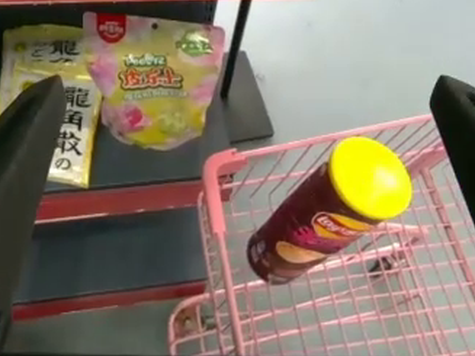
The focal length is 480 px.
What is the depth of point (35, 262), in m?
0.964
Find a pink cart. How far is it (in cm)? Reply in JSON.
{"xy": [400, 300], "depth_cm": 110.8}
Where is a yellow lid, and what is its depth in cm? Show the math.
Pixel: (371, 176)
Edge pixels: (337, 145), (403, 212)
Size in pixels = sqrt((403 - 337)^2 + (212 - 145)^2) = 94 px
True size ≈ 6.9 cm
Depth = focal length * true size / size in pixels = 480 * 6.9 / 94 = 35.2 cm
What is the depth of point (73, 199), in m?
0.644
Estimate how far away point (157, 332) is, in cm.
102.7
